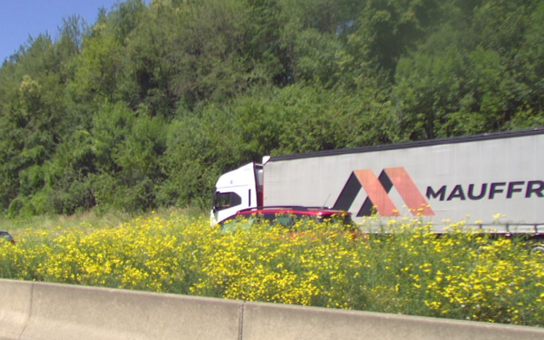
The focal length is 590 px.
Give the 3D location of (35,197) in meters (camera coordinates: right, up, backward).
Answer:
(-23.91, -2.48, -56.78)

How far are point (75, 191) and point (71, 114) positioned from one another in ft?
51.5

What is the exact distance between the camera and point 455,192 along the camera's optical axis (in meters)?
19.7

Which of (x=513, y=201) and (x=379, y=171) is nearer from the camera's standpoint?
(x=513, y=201)

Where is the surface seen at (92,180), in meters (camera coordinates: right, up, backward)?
(-13.58, -0.65, -43.17)

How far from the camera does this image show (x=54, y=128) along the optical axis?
204 ft

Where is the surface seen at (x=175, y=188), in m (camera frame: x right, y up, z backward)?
(-6.77, -1.25, -40.94)

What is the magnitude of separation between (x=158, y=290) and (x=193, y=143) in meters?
35.8

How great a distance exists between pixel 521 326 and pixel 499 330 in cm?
13

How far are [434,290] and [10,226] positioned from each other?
22704 millimetres

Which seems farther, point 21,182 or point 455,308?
point 21,182

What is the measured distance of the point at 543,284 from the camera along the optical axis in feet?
16.0

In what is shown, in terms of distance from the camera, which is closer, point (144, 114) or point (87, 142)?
point (87, 142)

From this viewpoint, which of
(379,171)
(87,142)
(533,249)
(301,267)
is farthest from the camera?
(87,142)

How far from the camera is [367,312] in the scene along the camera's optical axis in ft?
15.6

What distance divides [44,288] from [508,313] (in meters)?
5.25

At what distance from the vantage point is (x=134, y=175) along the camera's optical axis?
4337 centimetres

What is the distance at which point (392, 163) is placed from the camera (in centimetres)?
2087

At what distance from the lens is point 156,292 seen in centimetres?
614

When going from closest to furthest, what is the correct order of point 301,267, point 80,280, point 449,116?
point 301,267
point 80,280
point 449,116

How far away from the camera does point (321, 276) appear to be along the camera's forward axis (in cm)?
597

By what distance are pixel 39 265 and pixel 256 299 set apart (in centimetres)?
435

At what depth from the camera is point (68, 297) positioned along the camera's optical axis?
22.4 feet
